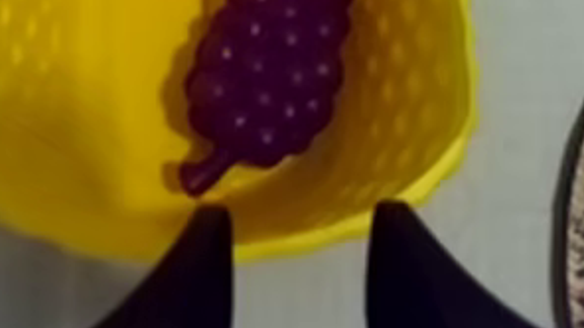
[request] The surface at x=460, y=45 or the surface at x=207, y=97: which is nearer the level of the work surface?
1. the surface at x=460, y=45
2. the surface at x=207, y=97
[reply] 2.
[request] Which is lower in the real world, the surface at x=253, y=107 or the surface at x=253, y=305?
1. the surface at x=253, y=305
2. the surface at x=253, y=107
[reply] 1.
